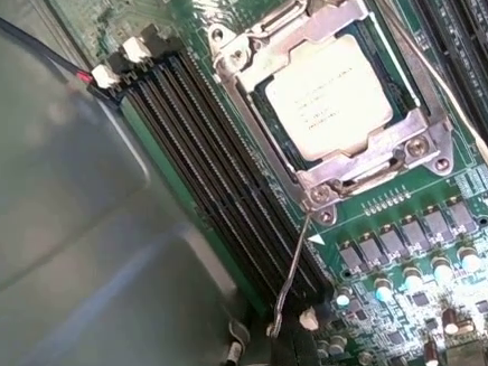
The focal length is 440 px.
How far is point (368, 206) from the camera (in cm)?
20.5
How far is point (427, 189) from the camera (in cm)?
19.4
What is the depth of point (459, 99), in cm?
17.3
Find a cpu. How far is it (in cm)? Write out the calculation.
Location: (329, 97)
Edges: (302, 51), (357, 150)
Span in pixels = √((357 - 302)² + (150 - 51)²) = 113 px
Physical span ≈ 4.7 cm
Depth = focal length × physical span / span in pixels = 440 × 4.7 / 113 = 18.3 cm
